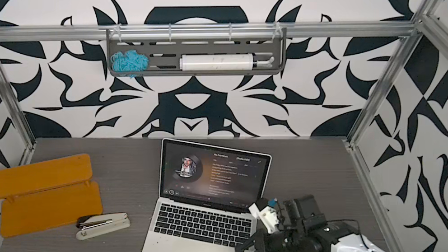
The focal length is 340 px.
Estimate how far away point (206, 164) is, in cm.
95.9
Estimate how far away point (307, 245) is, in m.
0.650
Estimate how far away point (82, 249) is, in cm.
95.8
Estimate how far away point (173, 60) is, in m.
0.943
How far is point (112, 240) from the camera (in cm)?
97.5
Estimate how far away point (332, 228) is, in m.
0.645
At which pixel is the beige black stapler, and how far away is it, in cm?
(89, 226), 97.7 cm
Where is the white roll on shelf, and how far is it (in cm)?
(189, 62), 90.7 cm
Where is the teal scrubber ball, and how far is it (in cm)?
(130, 62), 92.0 cm
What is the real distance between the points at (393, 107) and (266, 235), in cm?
65.4
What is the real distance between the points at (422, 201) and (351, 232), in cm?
48.3
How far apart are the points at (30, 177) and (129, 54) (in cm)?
42.8
